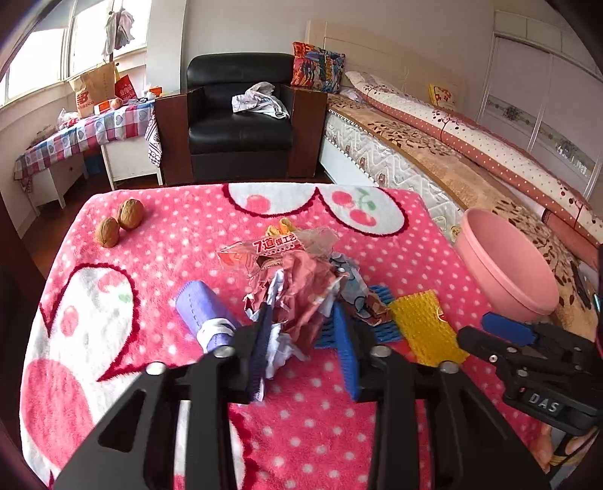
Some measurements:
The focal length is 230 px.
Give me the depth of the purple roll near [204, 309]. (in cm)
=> 13.9 cm
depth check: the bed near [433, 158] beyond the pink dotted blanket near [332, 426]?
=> yes
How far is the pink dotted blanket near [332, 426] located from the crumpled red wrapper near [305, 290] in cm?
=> 9.8 cm
